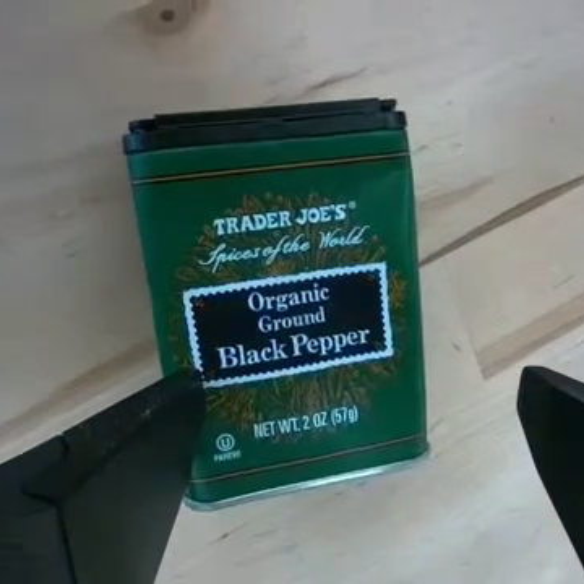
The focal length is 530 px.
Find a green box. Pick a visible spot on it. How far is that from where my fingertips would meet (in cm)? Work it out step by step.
Where the fingertips would meet: pixel (361, 388), depth ~ 11.0 cm
Green box: pixel (273, 185), depth ~ 9.9 cm
Forward = object depth - fingertip depth = 9.9 - 11.0 = -1.1 cm
Right of the fingertips ~ -1.7 cm
Down from the fingertips ~ -4.0 cm
Distance = sqrt(forward**2 + right**2 + down**2) = sqrt((-1.1)**2 + (-1.7)**2 + (-4.0)**2) = 4.5 cm
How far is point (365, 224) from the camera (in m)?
0.105
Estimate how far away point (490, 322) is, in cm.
15.4
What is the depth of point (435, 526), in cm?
16.4
